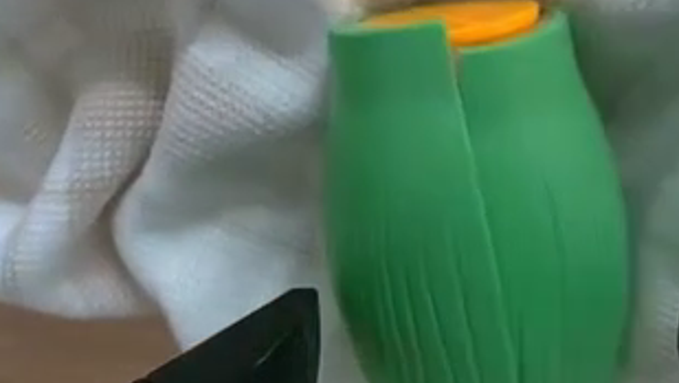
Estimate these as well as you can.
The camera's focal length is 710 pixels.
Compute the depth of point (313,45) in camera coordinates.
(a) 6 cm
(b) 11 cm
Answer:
(b) 11 cm
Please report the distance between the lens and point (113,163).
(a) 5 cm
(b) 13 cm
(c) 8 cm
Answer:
(b) 13 cm
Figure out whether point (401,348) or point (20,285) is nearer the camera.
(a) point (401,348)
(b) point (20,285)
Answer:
(a) point (401,348)
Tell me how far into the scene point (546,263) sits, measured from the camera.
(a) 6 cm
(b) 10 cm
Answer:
(b) 10 cm
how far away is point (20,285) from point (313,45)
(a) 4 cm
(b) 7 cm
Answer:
(b) 7 cm
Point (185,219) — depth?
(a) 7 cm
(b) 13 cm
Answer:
(b) 13 cm
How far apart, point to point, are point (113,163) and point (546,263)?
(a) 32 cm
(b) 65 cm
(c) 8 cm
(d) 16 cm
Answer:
(c) 8 cm
